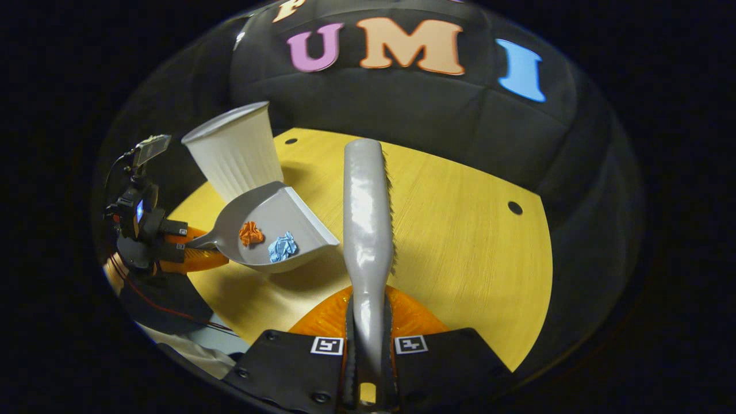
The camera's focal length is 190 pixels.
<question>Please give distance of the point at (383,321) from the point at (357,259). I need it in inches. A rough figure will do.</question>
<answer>2</answer>
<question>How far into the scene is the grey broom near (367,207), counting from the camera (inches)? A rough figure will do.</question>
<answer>5</answer>
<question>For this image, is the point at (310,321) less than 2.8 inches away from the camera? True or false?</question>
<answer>False.</answer>
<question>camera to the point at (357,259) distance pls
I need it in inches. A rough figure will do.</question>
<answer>4</answer>
